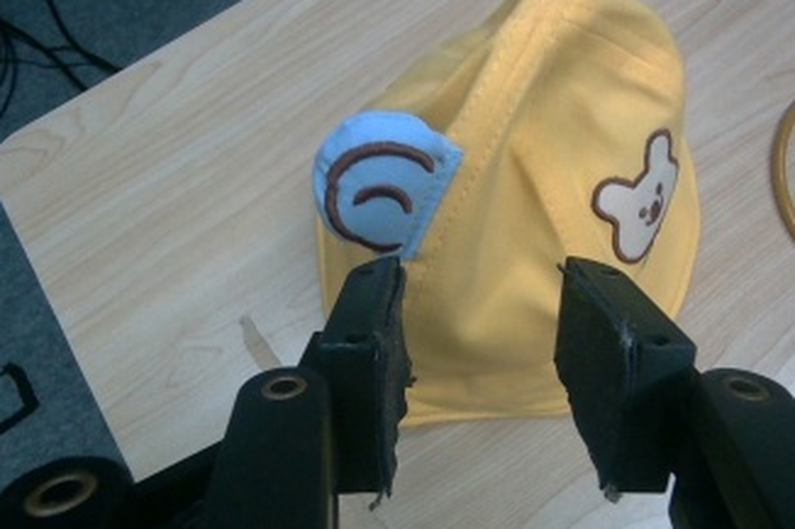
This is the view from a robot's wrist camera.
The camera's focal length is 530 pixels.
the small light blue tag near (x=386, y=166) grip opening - 4 centimeters
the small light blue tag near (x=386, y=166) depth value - 14 centimeters
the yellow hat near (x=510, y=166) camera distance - 18 centimeters
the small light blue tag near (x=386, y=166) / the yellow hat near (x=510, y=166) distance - 5 centimeters
